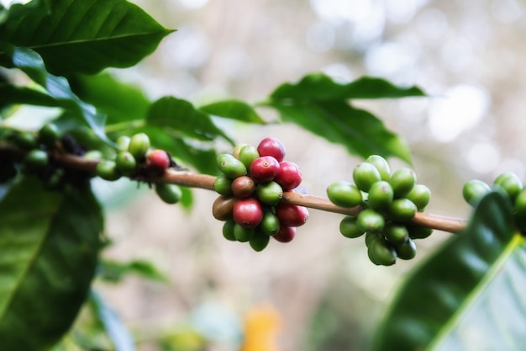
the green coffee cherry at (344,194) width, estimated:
0.010 meters
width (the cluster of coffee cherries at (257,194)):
0.044 meters
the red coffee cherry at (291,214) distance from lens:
0.276 meters
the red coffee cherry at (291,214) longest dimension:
0.014 meters
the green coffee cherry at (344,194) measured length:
0.014 meters
